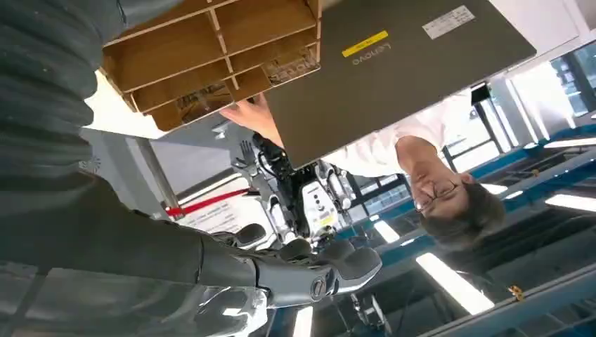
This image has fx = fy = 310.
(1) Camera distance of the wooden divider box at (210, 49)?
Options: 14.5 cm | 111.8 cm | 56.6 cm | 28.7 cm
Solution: 28.7 cm
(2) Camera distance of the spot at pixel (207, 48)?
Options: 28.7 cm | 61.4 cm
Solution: 28.7 cm
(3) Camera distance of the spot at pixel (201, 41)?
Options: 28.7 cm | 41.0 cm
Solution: 28.7 cm
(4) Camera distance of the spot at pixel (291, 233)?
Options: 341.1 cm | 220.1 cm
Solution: 220.1 cm
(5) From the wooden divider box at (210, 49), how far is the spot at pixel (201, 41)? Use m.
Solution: 0.012 m
